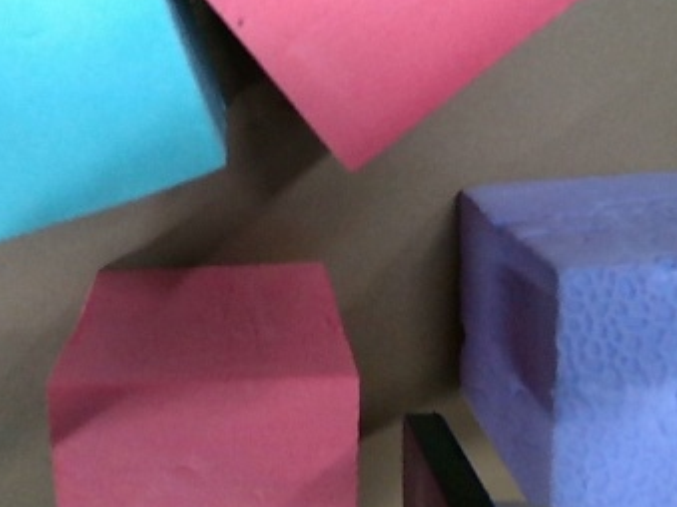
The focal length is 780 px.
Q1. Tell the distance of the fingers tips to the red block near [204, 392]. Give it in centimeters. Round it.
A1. Estimated at 3 cm.

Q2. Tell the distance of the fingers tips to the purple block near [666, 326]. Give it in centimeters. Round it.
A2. Estimated at 10 cm.

